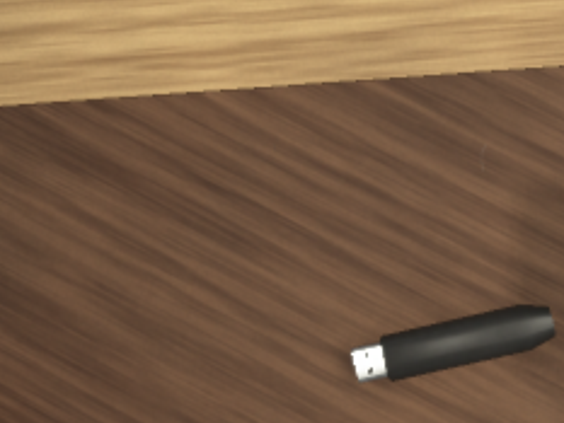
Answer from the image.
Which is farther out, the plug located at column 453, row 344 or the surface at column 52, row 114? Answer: The surface at column 52, row 114.
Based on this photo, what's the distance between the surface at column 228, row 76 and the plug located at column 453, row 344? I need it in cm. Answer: Approx. 8.1 centimeters.
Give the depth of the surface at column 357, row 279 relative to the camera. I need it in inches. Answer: Approx. 7.5 inches.
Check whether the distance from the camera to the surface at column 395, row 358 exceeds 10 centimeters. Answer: Yes.
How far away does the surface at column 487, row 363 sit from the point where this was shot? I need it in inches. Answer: Approx. 7.1 inches.
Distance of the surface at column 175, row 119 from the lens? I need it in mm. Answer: Approx. 203 millimeters.
